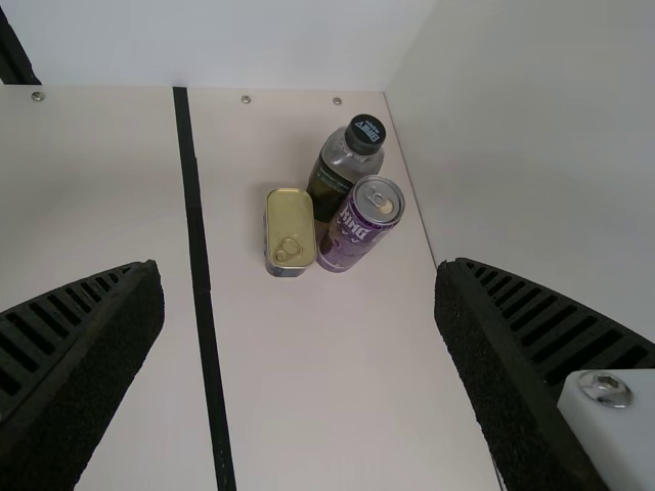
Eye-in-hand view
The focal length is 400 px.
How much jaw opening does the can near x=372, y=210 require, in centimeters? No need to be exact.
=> 5
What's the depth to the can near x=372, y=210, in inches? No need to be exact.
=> 15
